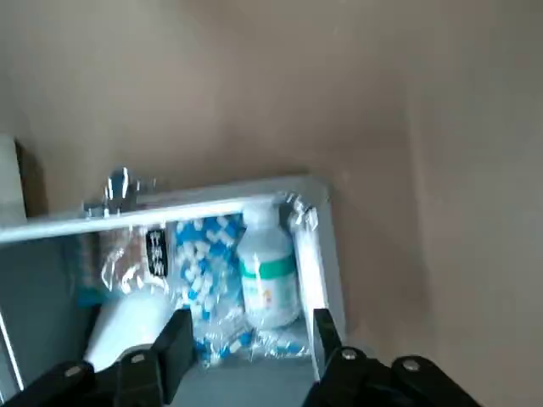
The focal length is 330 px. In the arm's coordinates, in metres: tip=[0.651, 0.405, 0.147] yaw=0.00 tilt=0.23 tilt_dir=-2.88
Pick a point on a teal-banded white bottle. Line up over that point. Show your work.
Teal-banded white bottle: at (265, 248)
Where the gripper would land: (291, 253)
Error right in the image ≈ -0.019 m
Error up in the image ≈ 0.006 m
Image right, in the arm's axes = (cos(yaw), sin(yaw)) = (cos(0.00), sin(0.00)) = (1.000, 0.000)
Image up, in the arm's axes = (-sin(yaw), cos(yaw)) = (0.000, 1.000)
Move = error right × image right + error up × image up = -0.019 × (1.000, 0.000) + 0.006 × (0.000, 1.000) = (-0.019, 0.006) m
Target = tip + move = (0.651, 0.405) + (-0.019, 0.006) = (0.632, 0.411) m
Distance to move = √((-0.019)² + 0.006²) = 0.01992 m
Lined up before the move (within 0.02 m)? 0.01992 < 0.02, so yes
